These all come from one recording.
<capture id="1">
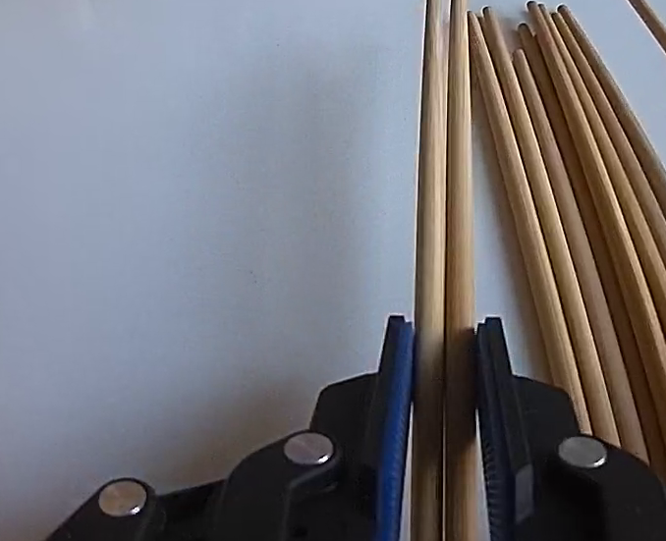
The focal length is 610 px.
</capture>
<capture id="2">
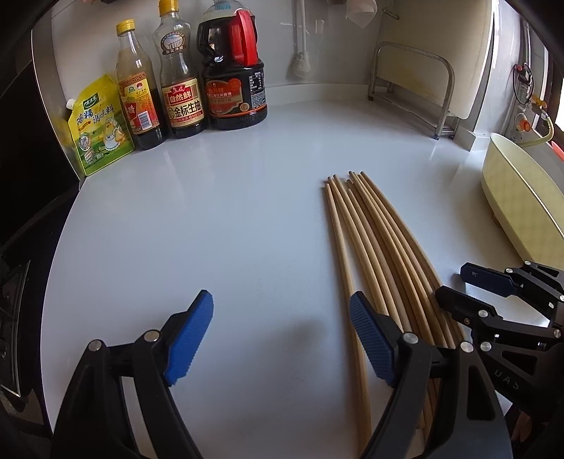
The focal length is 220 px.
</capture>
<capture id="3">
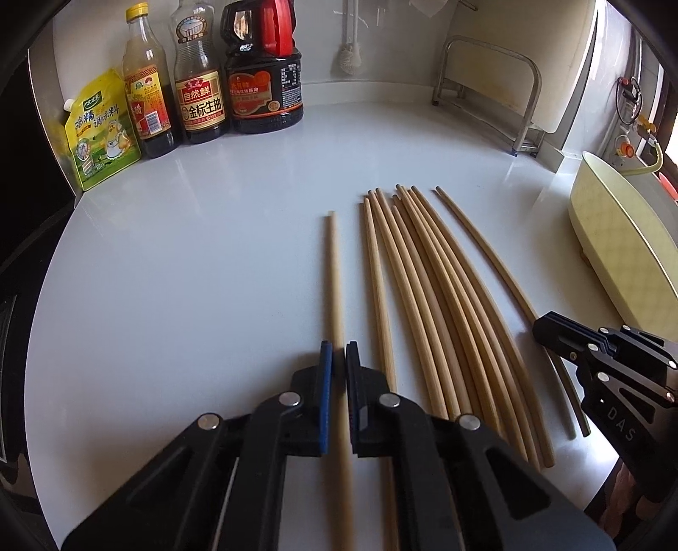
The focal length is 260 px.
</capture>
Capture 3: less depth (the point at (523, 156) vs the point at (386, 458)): the point at (386, 458)
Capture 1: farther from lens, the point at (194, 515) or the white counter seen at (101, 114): the white counter seen at (101, 114)
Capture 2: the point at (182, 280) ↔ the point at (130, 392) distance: 10 centimeters
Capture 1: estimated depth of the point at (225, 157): 19 centimeters
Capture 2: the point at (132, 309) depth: 14 centimeters
